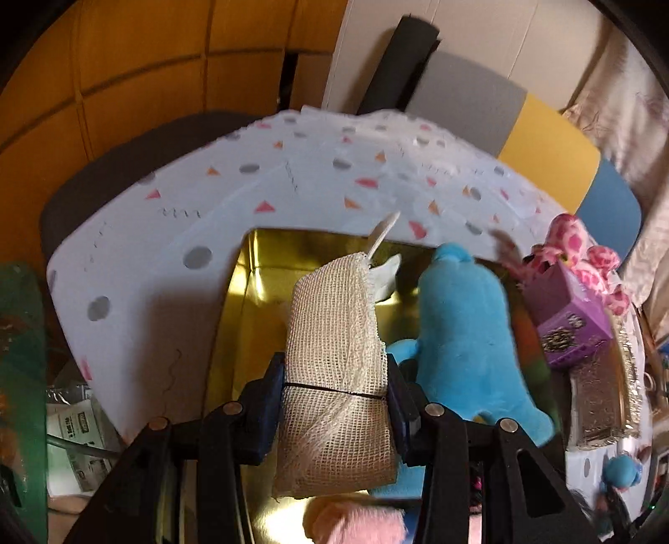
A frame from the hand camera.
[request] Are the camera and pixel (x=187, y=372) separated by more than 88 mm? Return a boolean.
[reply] true
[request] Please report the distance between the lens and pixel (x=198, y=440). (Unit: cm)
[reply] 6.2
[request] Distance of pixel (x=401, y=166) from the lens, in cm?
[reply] 41.7
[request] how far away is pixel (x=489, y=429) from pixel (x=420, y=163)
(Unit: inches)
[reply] 19.6
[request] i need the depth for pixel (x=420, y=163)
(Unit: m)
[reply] 0.441
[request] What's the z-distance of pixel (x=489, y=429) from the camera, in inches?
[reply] 2.6
